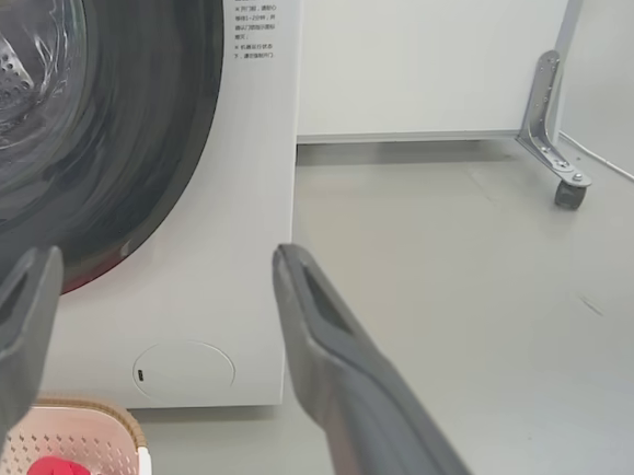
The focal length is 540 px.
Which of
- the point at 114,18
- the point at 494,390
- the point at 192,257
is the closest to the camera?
the point at 114,18

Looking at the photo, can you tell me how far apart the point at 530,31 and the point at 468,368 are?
2.286 feet

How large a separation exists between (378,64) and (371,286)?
0.465m

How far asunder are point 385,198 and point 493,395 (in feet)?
1.721

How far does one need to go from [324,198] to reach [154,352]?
0.665 metres

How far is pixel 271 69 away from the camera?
16.97 inches

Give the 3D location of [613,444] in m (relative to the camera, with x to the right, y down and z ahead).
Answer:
(0.326, 0.234, 0.685)

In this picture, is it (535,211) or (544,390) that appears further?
(535,211)

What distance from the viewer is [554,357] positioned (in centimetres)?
80.3

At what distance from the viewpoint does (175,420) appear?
25.43 inches

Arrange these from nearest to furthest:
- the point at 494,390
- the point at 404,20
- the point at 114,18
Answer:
the point at 114,18 → the point at 494,390 → the point at 404,20

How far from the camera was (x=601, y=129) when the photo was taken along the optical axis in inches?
57.94

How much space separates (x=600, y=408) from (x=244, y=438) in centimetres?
42.7

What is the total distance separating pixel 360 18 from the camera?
3.479ft

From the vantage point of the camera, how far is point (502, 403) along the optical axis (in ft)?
2.378

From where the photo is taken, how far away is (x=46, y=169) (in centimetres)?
43.0

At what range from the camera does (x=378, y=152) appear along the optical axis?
1.370 m

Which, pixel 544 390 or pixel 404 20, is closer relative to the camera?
pixel 544 390

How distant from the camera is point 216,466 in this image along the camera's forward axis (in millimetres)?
601

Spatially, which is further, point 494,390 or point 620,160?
point 620,160

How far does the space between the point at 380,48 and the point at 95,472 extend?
0.912 m

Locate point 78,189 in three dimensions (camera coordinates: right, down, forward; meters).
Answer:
(-0.201, -0.042, 0.430)

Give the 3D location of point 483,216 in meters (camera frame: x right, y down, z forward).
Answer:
(0.302, -0.040, 1.119)
